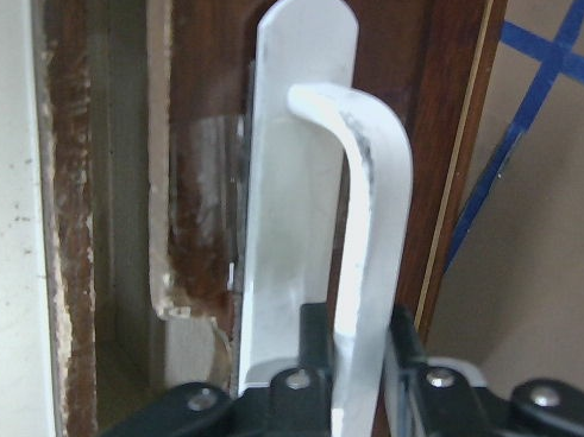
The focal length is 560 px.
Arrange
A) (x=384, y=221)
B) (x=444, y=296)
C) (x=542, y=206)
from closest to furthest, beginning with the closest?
(x=384, y=221), (x=542, y=206), (x=444, y=296)

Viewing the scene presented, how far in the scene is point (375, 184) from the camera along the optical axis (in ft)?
0.412

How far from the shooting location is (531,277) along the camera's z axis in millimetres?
273

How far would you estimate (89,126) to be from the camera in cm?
16.5

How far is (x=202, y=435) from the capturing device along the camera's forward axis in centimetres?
10.3

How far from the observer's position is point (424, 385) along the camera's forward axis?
110 millimetres

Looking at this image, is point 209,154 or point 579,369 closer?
point 209,154

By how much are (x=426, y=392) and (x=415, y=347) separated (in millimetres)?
20

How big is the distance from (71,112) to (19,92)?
0.014 meters

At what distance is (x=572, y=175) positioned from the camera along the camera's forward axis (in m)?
0.247

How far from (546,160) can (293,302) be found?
0.157m

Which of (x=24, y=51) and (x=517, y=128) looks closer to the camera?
(x=24, y=51)

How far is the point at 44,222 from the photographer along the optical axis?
6.83 inches

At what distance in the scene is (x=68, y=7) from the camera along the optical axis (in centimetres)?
14.9

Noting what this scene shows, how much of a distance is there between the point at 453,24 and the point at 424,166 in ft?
0.221

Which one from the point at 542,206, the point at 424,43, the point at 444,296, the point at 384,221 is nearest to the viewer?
the point at 384,221

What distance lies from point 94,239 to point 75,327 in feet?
0.106

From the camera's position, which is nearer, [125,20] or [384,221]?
[384,221]

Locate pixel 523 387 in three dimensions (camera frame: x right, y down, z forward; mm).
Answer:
(45, 33, 107)

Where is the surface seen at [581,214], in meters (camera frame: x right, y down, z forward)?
(0.131, -0.002, 0.247)

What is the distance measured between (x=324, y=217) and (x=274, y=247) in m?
0.017

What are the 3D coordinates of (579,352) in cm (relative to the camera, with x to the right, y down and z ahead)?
(13.6, 6.3, 25.9)

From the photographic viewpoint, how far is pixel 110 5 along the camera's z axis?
6.21 inches
